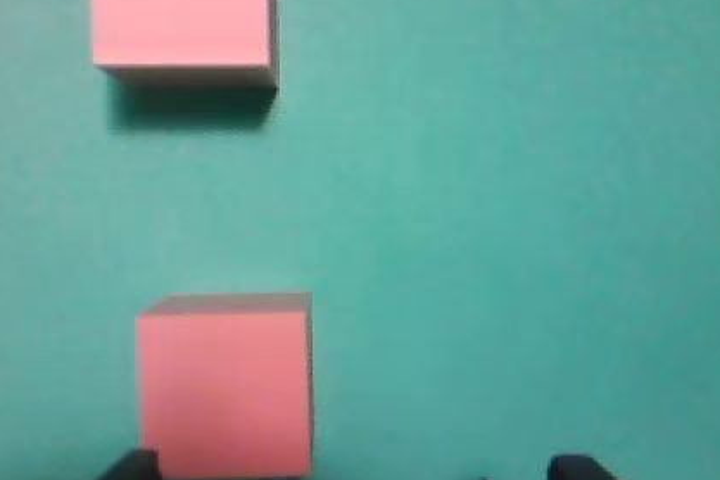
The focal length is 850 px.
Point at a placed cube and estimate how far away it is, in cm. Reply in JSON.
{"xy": [227, 389], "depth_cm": 14.8}
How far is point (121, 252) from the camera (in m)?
0.179
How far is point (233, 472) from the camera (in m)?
0.150
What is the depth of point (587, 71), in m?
0.181
